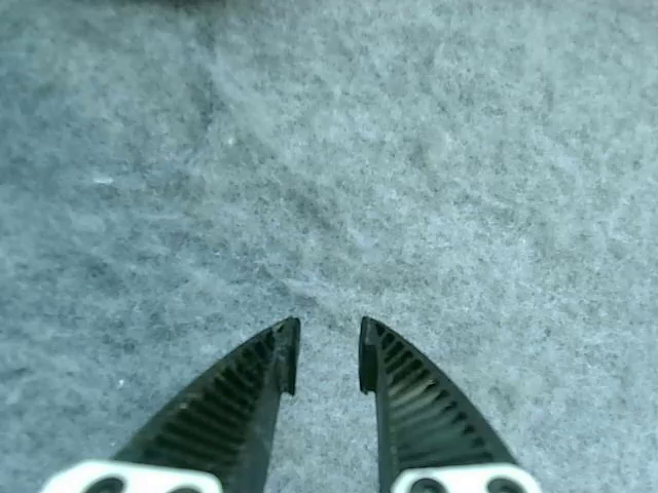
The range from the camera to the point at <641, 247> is 7.2 inches.
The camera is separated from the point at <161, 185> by 5.3 inches.
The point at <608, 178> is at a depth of 7.2 inches.
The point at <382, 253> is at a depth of 5.9 inches.
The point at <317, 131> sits 5.9 inches from the camera.
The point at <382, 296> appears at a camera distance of 5.8 inches.
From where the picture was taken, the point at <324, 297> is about 5.6 inches away.
